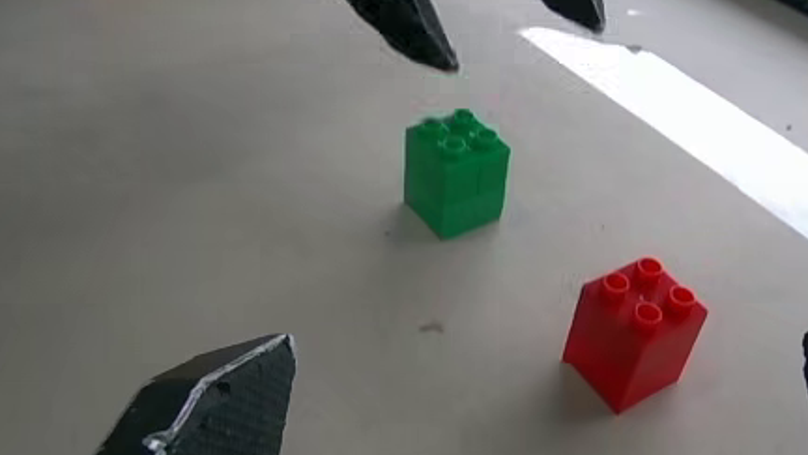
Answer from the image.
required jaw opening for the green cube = 4.0 cm
